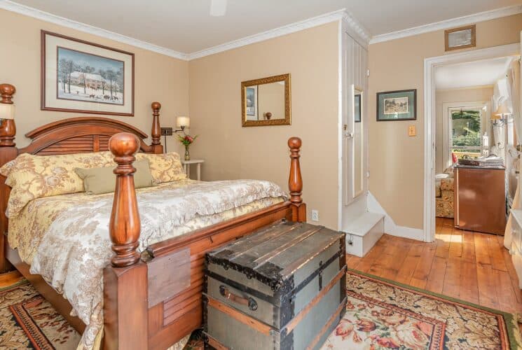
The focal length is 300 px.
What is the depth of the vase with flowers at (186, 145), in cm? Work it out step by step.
Edge pixels: (187, 133), (187, 160)
True span ≈ 36.8 cm
Span in the image = 160 − 133 = 27 px
Distance from the camera = focal length × true span ÷ span in the image = 300 × 36.8 ÷ 27 = 408.9 cm
